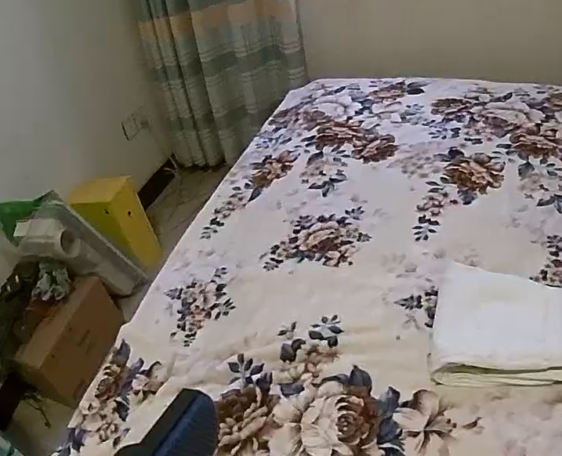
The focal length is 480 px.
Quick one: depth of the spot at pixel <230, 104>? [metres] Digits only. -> 1.9
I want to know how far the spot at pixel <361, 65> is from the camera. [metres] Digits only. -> 1.7
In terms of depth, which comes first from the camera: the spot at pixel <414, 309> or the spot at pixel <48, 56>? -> spot at pixel <414, 309>
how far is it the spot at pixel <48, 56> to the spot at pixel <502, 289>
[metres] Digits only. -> 1.6
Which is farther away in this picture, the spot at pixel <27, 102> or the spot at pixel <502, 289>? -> spot at pixel <27, 102>
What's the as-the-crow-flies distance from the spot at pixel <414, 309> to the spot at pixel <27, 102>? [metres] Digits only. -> 1.4
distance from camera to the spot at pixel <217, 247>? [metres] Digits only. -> 1.0
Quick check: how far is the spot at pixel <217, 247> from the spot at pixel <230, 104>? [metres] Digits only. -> 1.0
